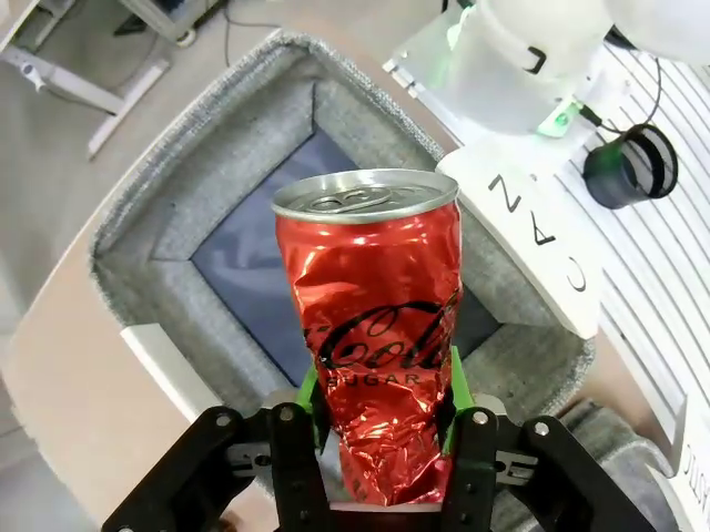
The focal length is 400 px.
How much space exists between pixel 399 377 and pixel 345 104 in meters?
0.234

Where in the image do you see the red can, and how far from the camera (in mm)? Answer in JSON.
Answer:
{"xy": [377, 321], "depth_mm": 97}

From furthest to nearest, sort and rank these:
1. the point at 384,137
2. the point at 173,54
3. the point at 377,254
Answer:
the point at 173,54 → the point at 384,137 → the point at 377,254

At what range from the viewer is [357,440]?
0.382 feet

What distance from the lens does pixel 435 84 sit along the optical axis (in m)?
0.439

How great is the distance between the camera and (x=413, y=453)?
11.7cm

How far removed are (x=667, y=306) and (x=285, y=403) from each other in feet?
1.708

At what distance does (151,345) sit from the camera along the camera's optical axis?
24.5 cm

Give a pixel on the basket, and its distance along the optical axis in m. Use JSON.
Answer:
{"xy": [143, 222], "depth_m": 0.275}

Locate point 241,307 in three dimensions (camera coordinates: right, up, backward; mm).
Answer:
(-94, -30, -325)

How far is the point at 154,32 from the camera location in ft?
4.084

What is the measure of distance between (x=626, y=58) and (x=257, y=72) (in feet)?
1.675

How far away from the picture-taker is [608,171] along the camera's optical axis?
36.4 cm

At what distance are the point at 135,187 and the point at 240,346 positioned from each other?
0.151 meters

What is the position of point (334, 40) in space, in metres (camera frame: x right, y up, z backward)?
(-0.018, 0.206, -0.318)

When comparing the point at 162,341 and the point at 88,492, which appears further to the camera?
the point at 88,492

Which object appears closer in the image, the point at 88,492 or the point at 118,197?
the point at 118,197

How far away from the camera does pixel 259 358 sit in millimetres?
320

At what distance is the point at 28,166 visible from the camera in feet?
4.349
